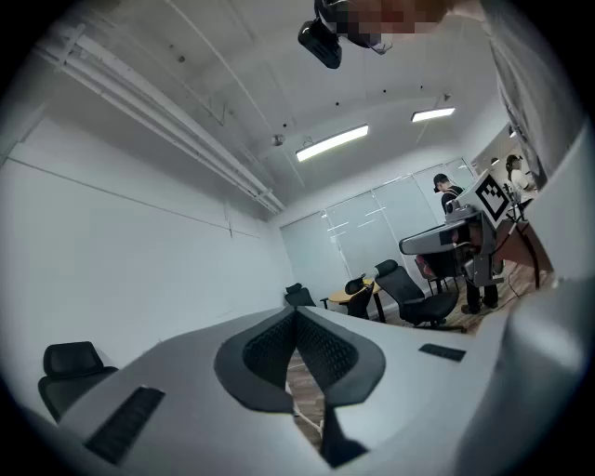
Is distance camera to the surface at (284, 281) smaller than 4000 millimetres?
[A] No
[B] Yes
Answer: B
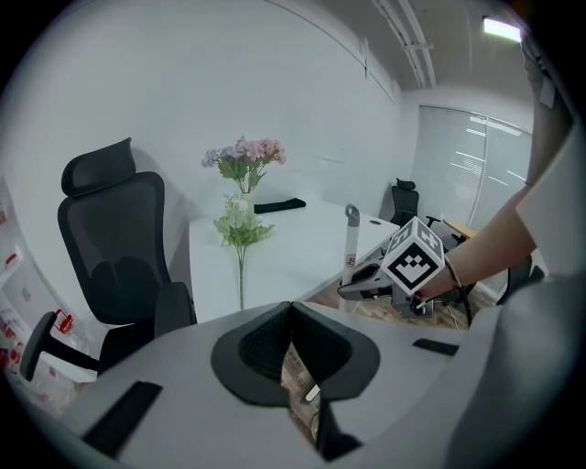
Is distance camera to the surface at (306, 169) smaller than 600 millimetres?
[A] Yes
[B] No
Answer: B
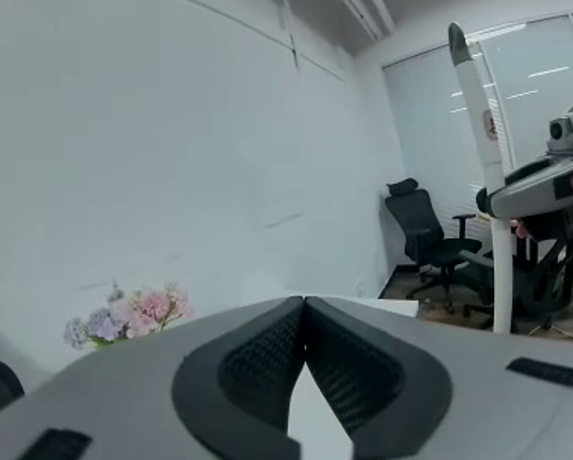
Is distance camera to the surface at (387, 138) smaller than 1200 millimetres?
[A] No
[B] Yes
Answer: A
